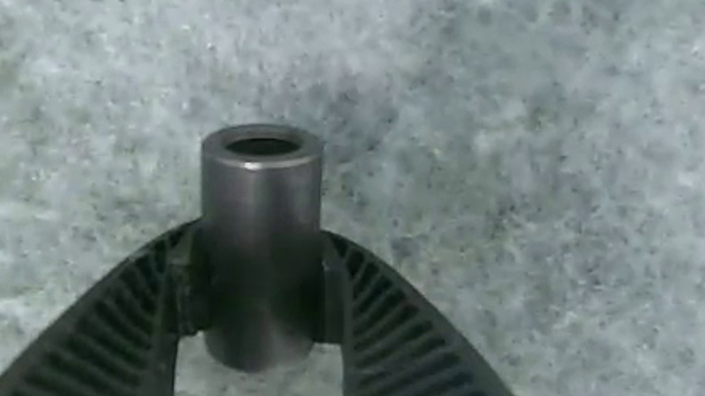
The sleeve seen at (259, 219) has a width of 1.9 cm.
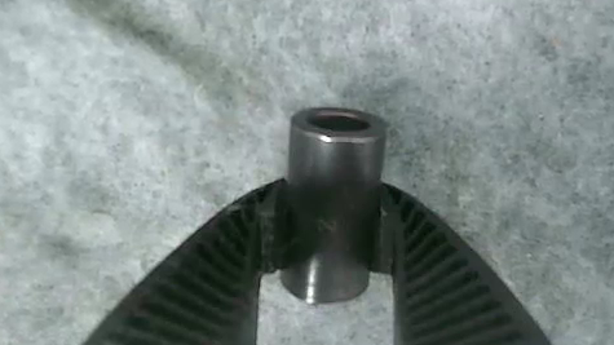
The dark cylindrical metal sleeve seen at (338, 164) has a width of 1.7 cm.
